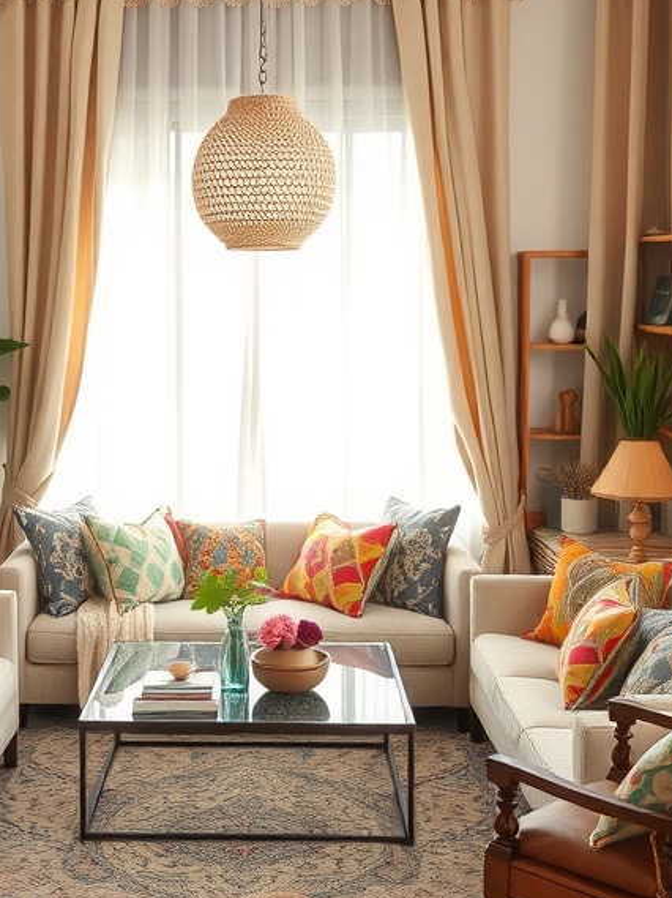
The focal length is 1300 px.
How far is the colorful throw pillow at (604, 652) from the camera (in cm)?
367.6
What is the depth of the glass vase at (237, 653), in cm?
393.0
